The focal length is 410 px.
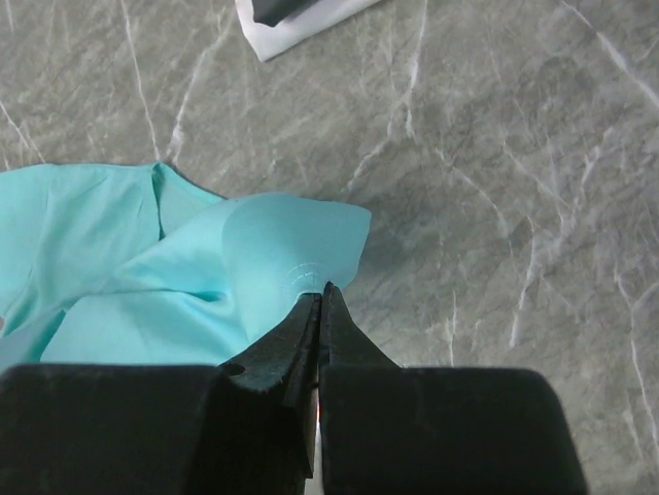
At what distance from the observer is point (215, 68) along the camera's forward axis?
14.34 inches

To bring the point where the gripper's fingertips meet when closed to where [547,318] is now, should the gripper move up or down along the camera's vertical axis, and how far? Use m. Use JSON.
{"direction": "down", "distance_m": 0.034}

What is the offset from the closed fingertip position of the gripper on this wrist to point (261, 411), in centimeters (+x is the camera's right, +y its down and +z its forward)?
(-0.3, 0.1, -10.3)

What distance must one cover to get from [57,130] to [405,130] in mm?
366

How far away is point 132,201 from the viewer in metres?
0.39

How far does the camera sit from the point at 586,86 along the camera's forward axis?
11.00 inches

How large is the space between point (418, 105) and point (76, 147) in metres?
0.35

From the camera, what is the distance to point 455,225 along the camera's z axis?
0.31 meters

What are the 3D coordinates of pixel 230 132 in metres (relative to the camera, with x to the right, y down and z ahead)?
(-0.096, -0.101, 0.362)

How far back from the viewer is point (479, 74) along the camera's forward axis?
29.9 cm

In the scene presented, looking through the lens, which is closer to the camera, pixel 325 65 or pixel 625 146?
pixel 625 146

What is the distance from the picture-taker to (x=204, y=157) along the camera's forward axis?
1.218 ft

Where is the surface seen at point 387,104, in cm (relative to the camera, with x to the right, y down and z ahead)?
(4.0, -11.1, 32.0)

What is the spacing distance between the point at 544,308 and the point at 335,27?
0.27 meters

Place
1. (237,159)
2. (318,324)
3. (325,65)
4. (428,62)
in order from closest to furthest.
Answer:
(318,324) → (428,62) → (325,65) → (237,159)

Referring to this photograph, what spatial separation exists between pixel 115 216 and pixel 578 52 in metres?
0.42

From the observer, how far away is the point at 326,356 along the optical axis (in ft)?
0.28

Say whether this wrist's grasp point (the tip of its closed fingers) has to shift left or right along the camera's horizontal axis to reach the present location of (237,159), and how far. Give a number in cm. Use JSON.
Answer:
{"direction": "left", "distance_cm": 8.4}

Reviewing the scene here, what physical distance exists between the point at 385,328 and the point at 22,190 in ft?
1.38

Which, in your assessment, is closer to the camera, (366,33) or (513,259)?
(513,259)

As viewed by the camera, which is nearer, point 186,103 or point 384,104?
point 384,104

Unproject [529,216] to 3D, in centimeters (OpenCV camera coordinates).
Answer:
(14.0, -2.1, 29.3)

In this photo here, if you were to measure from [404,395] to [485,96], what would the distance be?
311 millimetres

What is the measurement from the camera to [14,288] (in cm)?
45.1

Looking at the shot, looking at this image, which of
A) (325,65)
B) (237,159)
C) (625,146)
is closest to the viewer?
(625,146)

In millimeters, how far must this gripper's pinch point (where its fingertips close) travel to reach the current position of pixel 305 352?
62

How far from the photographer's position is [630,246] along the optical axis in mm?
276
